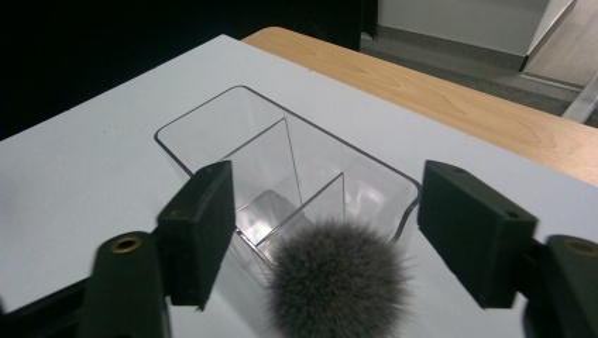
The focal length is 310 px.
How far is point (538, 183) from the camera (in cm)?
23.1
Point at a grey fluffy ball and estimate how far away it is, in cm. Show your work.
Position in the image: (337, 282)
Edges: (271, 279), (404, 279)
Apparent size = 404 - 271 = 133 px
Real size ≈ 2.5 cm
Depth = focal length · real size / apparent size = 310 · 2.5 / 133 = 5.8 cm
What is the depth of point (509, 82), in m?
1.428
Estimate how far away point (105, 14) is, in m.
0.679
